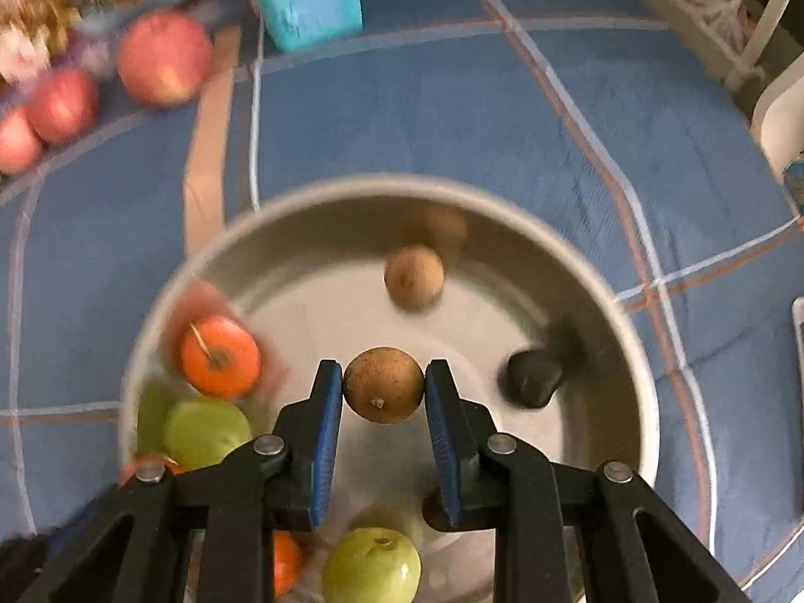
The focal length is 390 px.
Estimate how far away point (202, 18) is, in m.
0.267
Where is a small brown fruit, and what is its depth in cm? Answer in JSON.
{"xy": [382, 385], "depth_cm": 11.2}
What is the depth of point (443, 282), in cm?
16.6
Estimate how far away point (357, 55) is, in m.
0.239
